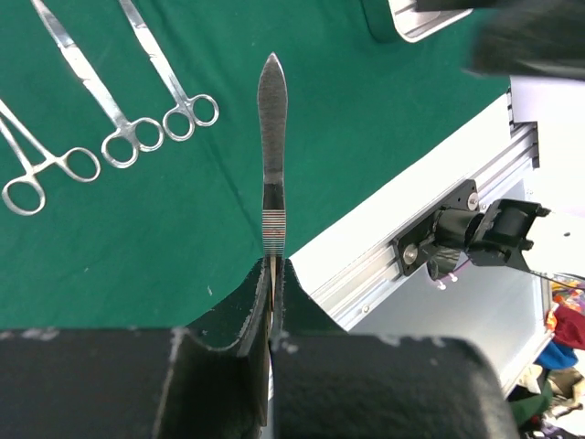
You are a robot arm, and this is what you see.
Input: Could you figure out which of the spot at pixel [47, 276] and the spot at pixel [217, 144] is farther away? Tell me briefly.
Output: the spot at pixel [217, 144]
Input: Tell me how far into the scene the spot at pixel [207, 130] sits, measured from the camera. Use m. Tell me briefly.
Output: It's 0.339 metres away.
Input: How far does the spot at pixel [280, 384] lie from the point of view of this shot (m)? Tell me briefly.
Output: 0.031 metres, roughly.
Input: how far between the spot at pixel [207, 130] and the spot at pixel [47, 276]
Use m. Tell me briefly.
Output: roughly 0.184 metres
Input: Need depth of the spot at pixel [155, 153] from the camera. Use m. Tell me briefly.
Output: The camera is 0.318 metres from the spot at pixel [155, 153].
